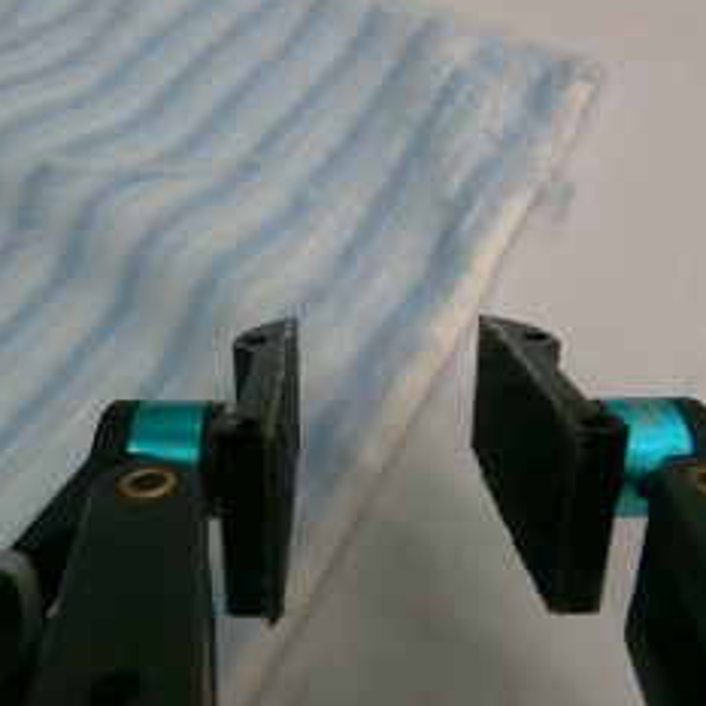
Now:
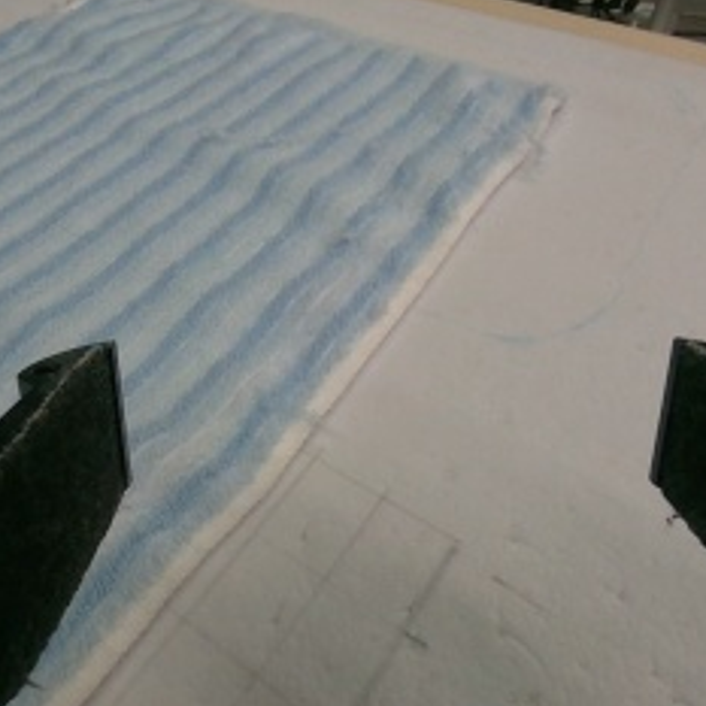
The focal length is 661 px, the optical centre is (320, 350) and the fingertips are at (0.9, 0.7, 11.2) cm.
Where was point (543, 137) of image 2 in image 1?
[570, 155]
